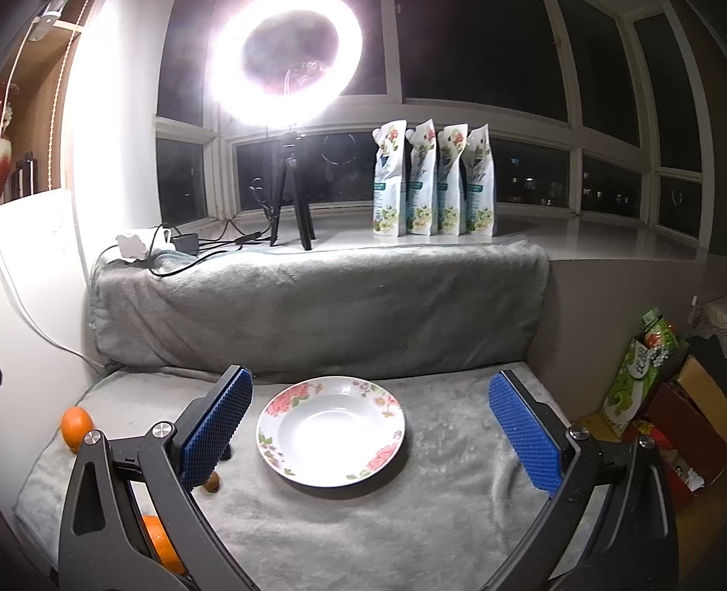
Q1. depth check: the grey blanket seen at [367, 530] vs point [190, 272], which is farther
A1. I'd go with point [190, 272].

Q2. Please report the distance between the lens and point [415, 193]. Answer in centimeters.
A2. About 52.4 cm from the camera.

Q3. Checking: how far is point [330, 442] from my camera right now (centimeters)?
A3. Its depth is about 32.0 cm.

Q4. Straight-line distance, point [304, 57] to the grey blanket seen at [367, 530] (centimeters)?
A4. Approximately 71.7 cm.

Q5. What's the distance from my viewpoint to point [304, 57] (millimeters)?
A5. The camera is 400 mm from point [304, 57].

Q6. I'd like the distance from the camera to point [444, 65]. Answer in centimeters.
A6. It's 86.6 cm away.

